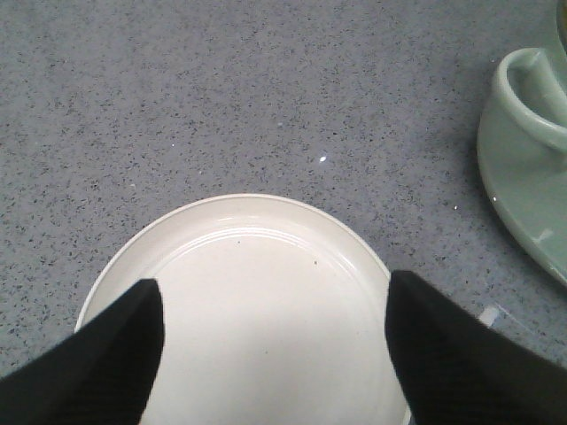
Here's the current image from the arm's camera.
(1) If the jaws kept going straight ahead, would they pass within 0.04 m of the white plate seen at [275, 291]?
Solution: no
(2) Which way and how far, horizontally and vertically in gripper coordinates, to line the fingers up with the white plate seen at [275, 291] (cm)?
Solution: right by 0.3 cm and down by 9.6 cm
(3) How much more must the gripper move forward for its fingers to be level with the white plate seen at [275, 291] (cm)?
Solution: approx. 14.8 cm
